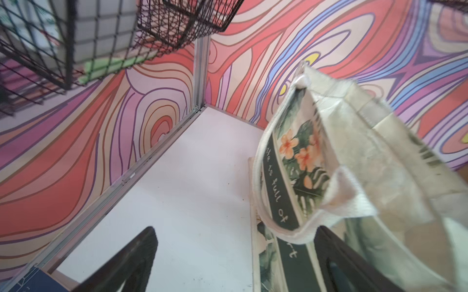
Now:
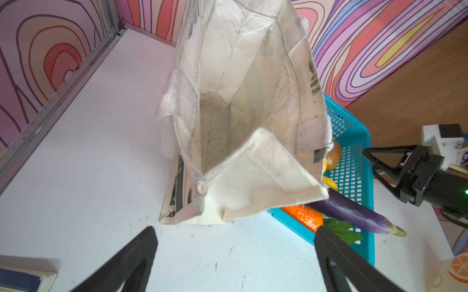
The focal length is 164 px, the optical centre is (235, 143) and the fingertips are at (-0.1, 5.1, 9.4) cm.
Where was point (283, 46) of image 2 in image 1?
[362, 121]
